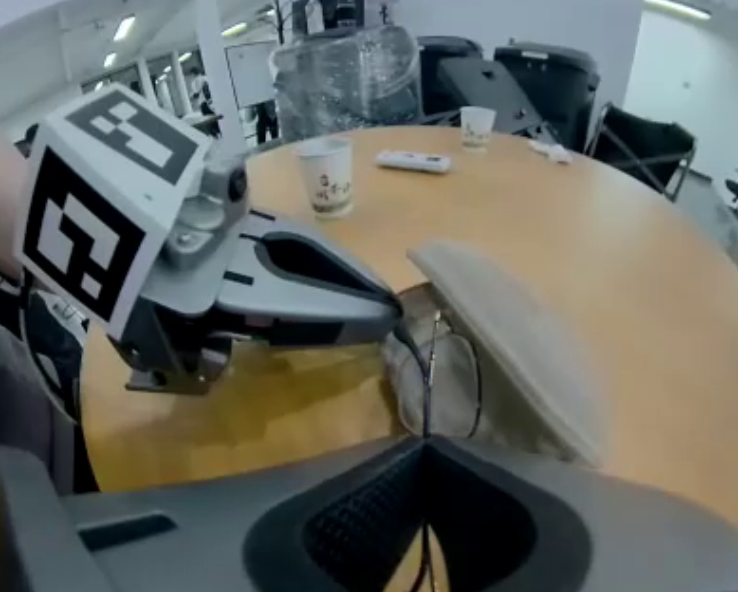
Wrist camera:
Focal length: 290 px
(1) Looking at this photo, would you say the spot at <234, 71> is nearer to the camera than the spot at <215, 257>? Write 1 for yes and 0 for no.
Solution: 0
(2) Any idea how far the spot at <234, 71> is from the spot at <215, 257>?
Solution: 4777 mm
(3) Can you estimate how far the spot at <331, 131> is from the spot at <611, 399>?
Solution: 1464 mm
(4) Between the spot at <281, 175> and the spot at <331, 131>, which is further from where the shot was taken?
Solution: The spot at <331, 131>
(5) Which of these is closer to the viewer: the spot at <264, 124> or the spot at <374, 389>?
Solution: The spot at <374, 389>
